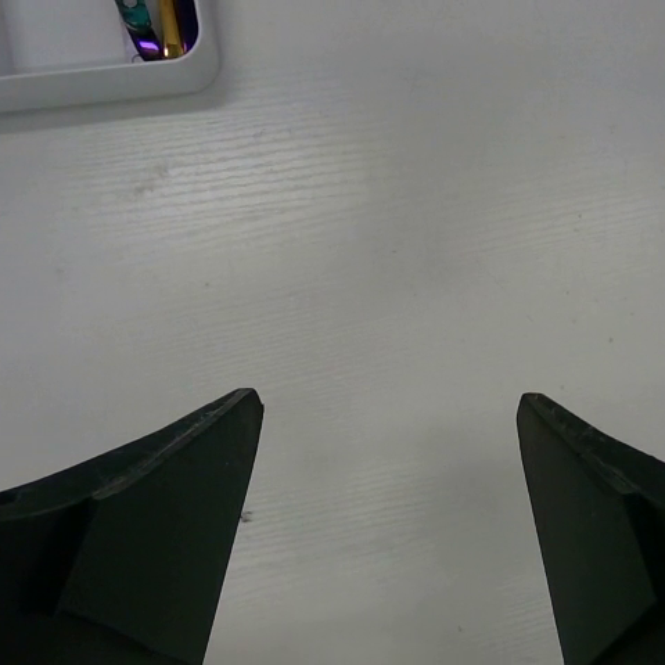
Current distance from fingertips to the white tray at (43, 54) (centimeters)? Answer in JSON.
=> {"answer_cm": 26.9}
